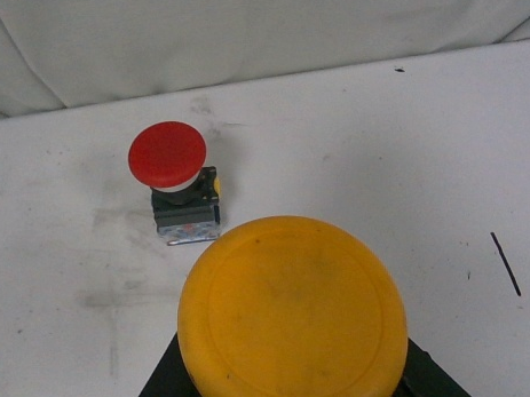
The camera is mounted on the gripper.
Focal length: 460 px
Prompt: How wide is the red-capped button at <168, 150>, for grasping purposes? Measure in inches.
Response: About 1.4 in, judging by the image.

Prompt: distance camera the yellow button at <293, 322>
Measure in inches.
Response: It's roughly 2.7 in from the lens.

Prompt: What's the spatial distance between the red-capped button at <168, 150> and the yellow button at <293, 322>? Measure in inches.
Response: The distance is about 6.2 in.

